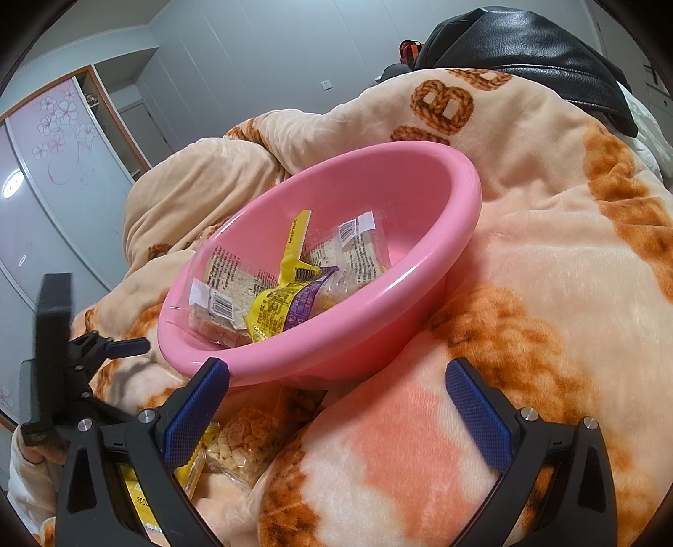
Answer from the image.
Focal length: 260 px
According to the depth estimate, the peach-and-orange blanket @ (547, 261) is 4 inches from the camera.
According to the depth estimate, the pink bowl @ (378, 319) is 4 inches from the camera.
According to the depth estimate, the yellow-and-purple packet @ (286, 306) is 7 inches from the camera.
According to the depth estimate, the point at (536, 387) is 3 inches from the camera.
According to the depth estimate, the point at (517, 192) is 7 inches from the camera.
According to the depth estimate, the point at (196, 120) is 78 inches from the camera.
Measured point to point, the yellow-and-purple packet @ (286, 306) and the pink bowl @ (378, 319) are 4 inches apart.
